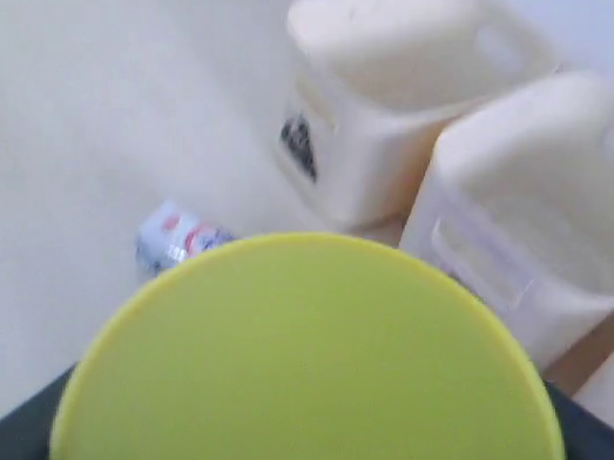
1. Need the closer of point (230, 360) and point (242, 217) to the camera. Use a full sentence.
Out of point (230, 360) and point (242, 217), closest to the camera is point (230, 360).
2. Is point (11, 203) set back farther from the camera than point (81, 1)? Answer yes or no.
no
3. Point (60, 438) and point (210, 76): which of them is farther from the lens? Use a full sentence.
Of point (60, 438) and point (210, 76), the one sitting further away is point (210, 76).
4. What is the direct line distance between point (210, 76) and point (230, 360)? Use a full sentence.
The distance of point (210, 76) from point (230, 360) is about 689mm.
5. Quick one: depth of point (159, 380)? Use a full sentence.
Measured from the camera, point (159, 380) is 80mm away.
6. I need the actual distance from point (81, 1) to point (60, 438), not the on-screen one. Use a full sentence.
From point (81, 1) to point (60, 438) it is 831mm.
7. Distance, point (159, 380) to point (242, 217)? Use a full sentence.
Point (159, 380) and point (242, 217) sit about 505mm from each other.
